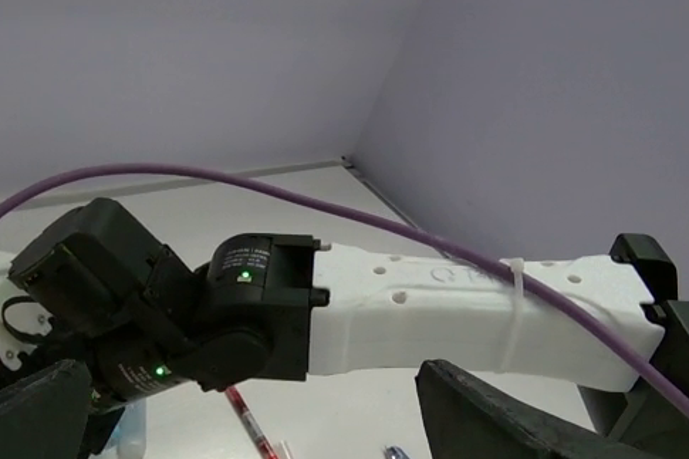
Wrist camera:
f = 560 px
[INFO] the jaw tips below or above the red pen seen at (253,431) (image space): above
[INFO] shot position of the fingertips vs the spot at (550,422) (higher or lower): higher
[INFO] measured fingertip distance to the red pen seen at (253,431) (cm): 40.6
